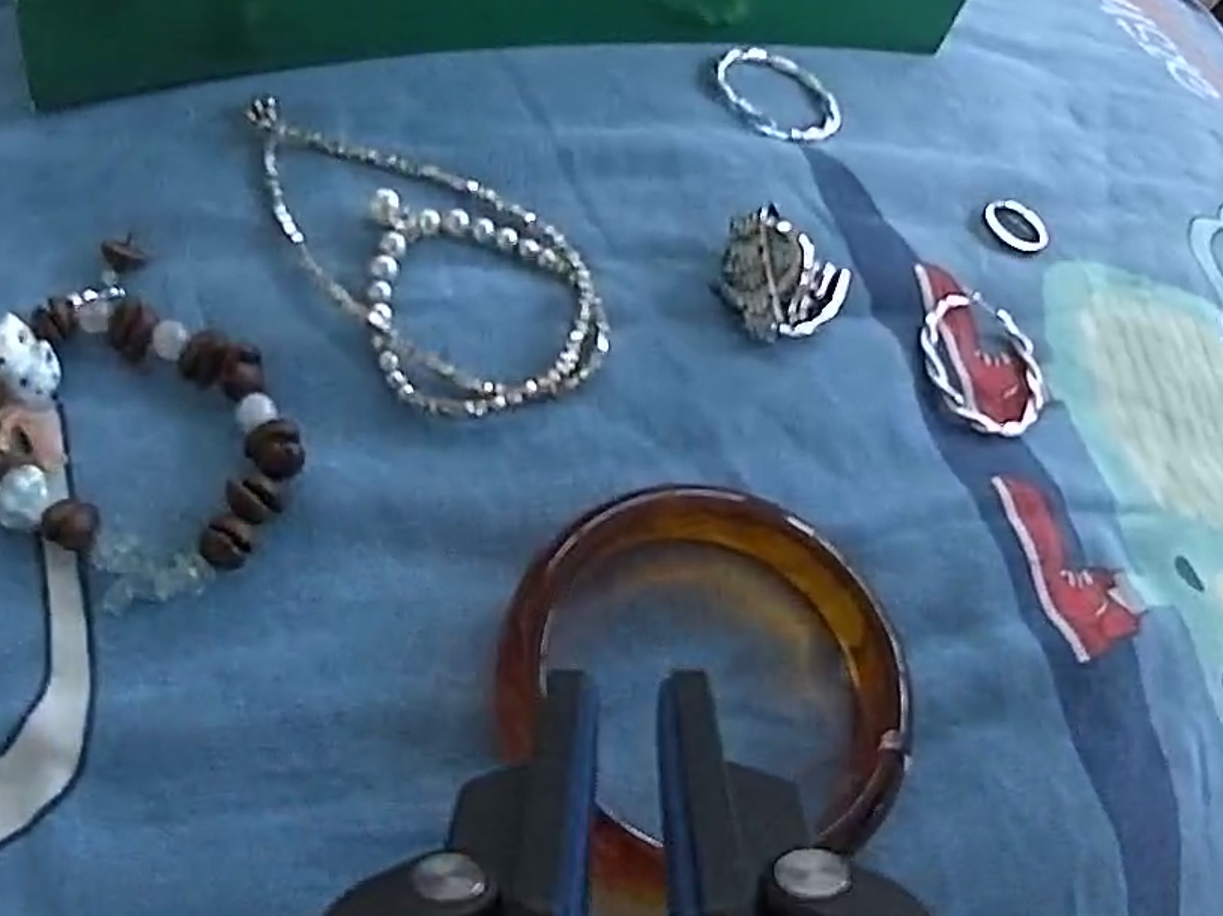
Query: Moving the green tray at (475, 5) toward the brooch at (780, 289): up or down, as seen in the picture?
Result: Down
Query: Determine if the green tray at (475, 5) sits right or left of the brooch at (780, 289) in the picture.
Result: Left
Query: Would a 2 inches gap between the fingers be wide enough for the brooch at (780, 289)? Write 1 for yes and 0 for no.
Result: 1
